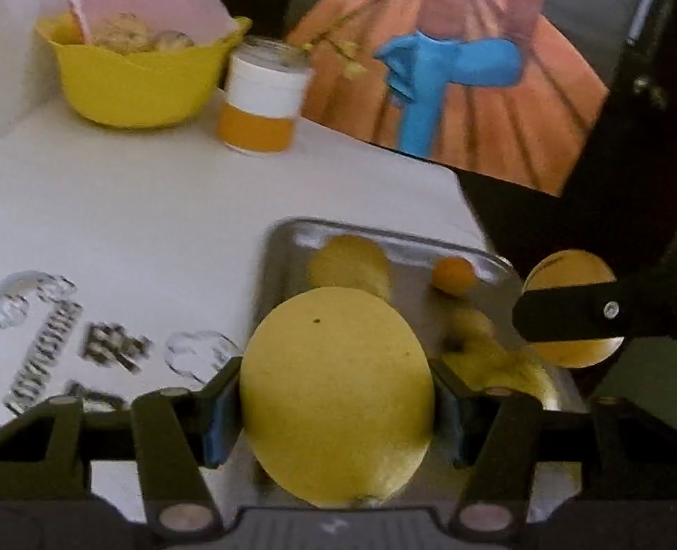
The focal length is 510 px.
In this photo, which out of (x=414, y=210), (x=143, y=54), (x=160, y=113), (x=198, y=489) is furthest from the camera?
(x=414, y=210)

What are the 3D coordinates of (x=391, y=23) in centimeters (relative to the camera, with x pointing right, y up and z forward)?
(8.5, 40.1, 74.4)

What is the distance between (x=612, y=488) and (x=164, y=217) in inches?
14.01

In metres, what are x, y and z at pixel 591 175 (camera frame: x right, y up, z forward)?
(0.504, 0.191, 0.912)

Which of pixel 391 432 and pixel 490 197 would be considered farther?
pixel 490 197

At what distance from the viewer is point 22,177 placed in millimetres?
349

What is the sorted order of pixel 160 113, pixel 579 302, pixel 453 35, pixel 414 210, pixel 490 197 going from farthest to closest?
pixel 490 197 > pixel 453 35 > pixel 414 210 > pixel 160 113 > pixel 579 302

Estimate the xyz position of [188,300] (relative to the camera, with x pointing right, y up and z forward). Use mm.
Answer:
(-91, -16, 301)

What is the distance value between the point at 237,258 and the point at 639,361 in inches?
30.95

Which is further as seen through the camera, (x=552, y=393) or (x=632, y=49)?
(x=632, y=49)

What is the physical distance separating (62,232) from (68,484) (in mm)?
297

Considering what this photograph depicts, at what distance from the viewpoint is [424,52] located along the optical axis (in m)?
0.77

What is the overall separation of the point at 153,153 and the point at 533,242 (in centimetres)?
80.6

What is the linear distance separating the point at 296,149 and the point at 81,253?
0.936 feet

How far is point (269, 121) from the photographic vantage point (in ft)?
1.54

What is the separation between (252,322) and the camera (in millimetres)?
294

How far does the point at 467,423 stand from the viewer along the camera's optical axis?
0.330 feet

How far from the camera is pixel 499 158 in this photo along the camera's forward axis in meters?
0.89

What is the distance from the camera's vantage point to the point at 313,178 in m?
0.48

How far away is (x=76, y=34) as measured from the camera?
0.42 metres

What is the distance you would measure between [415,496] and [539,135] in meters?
0.80

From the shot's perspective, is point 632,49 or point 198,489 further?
point 632,49

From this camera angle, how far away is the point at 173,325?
0.921ft
